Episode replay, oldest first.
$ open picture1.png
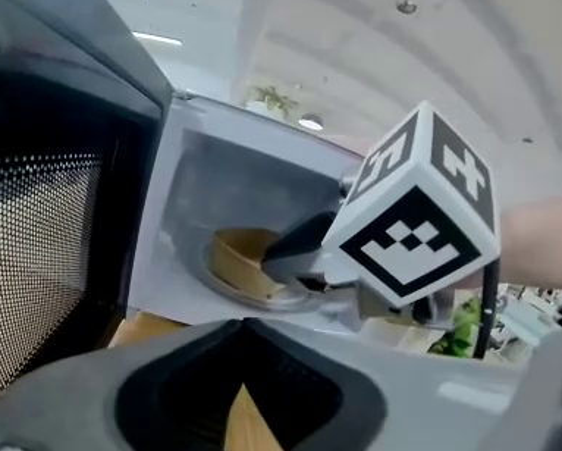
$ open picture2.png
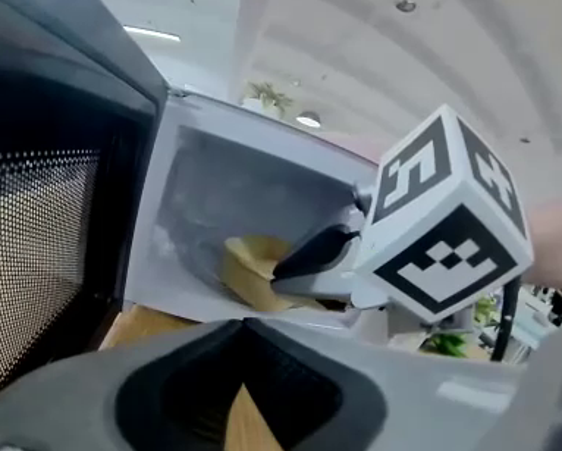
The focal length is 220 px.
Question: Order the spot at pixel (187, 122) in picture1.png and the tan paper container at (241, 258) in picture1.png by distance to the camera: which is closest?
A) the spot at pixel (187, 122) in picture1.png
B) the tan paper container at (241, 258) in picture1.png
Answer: A

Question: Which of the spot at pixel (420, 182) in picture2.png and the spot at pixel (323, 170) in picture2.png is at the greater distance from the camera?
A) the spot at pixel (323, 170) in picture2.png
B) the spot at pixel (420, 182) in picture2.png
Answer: A

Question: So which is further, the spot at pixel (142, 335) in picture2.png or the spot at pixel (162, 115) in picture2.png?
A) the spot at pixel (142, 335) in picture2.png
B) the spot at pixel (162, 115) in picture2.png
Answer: A

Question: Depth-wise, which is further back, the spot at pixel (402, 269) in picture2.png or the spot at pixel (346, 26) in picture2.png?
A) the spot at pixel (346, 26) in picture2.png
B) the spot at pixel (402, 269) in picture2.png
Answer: A

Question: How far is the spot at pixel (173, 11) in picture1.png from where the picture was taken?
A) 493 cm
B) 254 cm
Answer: B

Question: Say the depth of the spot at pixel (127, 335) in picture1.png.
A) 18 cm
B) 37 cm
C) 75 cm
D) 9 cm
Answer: A

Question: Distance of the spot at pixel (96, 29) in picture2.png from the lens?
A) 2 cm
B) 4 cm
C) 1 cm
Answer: B

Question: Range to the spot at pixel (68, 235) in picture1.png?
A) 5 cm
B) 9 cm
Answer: B

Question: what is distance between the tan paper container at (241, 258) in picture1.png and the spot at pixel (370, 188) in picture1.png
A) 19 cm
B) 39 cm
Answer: A

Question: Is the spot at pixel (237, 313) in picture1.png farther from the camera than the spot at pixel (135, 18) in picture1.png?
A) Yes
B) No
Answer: B

